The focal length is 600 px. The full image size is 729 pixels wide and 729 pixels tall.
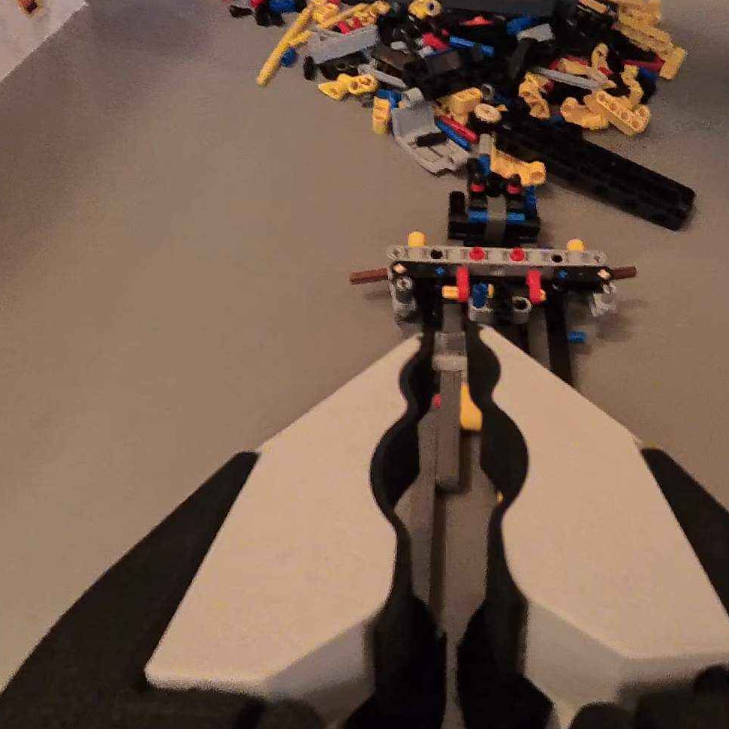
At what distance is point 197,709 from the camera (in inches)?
2.47

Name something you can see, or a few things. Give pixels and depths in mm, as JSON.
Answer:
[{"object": "partly built brick chassis", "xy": [491, 277], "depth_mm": 237}]

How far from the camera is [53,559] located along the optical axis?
0.20 meters

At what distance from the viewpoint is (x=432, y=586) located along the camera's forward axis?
0.19 metres

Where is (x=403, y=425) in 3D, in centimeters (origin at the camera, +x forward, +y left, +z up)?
(10.1, -0.8, -1.1)

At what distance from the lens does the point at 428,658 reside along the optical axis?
178 mm

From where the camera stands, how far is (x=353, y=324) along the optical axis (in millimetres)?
253

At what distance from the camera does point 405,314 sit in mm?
246

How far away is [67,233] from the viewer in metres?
0.28

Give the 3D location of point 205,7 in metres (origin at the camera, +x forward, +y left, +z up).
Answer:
(0.395, 0.087, 0.211)

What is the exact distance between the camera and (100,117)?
0.33 meters
